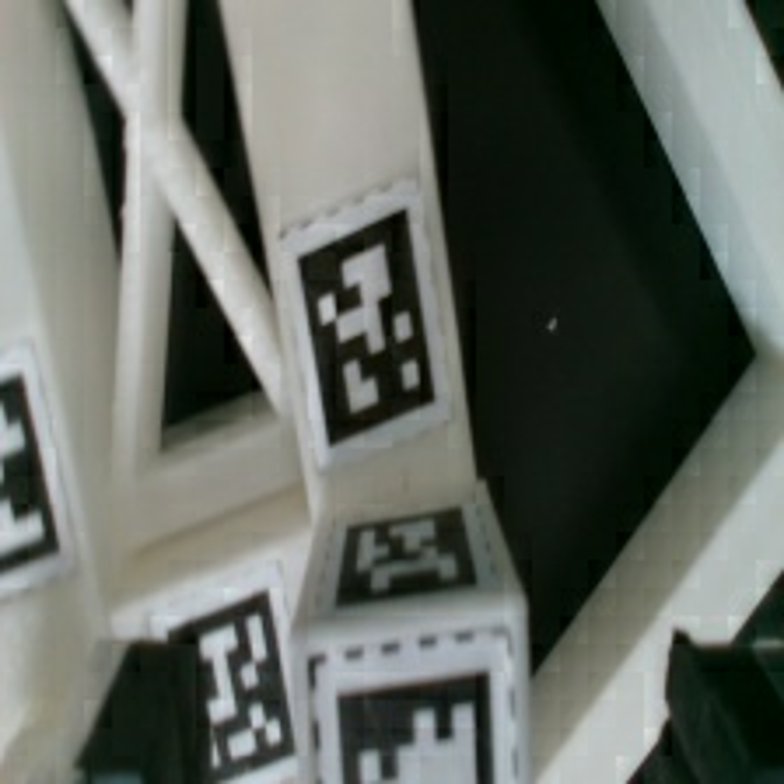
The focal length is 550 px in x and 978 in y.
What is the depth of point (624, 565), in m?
0.205
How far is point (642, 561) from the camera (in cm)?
19.9
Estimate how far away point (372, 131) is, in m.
0.096
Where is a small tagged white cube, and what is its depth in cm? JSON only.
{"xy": [411, 635], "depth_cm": 7.2}
